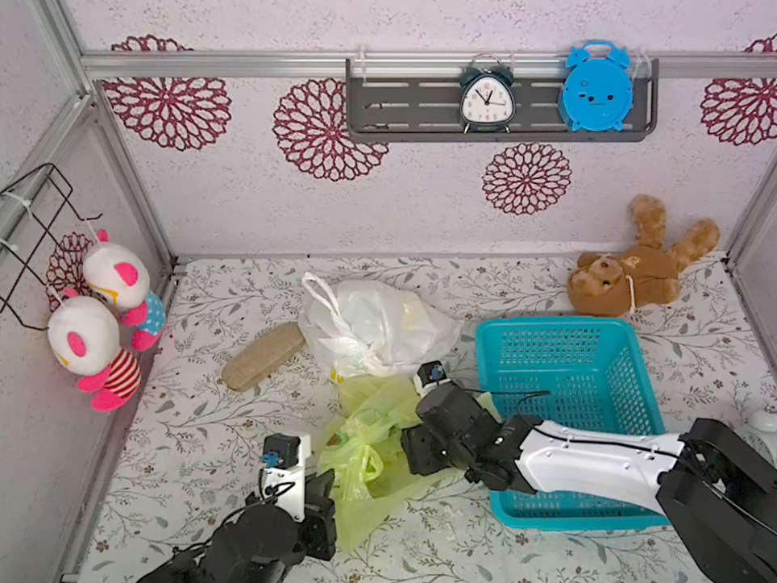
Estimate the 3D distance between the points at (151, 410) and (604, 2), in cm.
97.3
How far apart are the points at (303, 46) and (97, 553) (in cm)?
82.0
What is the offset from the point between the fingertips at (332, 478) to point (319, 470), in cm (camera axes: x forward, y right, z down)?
-2.3, -1.2, -1.6
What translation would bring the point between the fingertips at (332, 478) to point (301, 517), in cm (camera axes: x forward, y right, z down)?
-10.2, -1.7, 1.4
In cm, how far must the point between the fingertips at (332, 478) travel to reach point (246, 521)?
21.2
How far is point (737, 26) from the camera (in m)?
0.926
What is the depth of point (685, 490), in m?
0.481
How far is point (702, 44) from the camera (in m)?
0.942
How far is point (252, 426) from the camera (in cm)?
99.7
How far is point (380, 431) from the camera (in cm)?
77.2
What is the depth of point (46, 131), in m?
0.893
